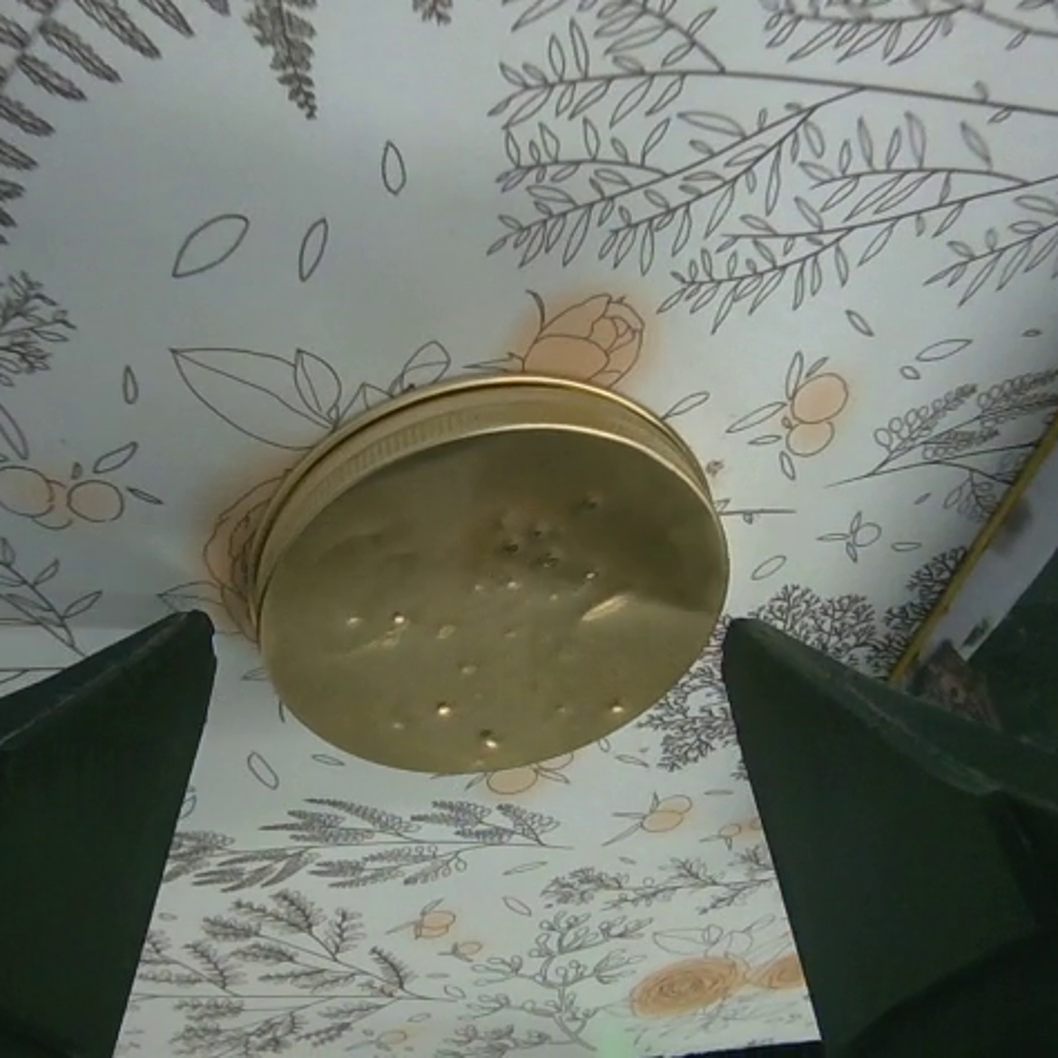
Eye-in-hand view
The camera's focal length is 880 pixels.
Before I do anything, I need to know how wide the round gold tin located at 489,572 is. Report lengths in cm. Something like 7.6 centimetres.
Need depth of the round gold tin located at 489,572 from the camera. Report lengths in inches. It's about 5.5 inches away.
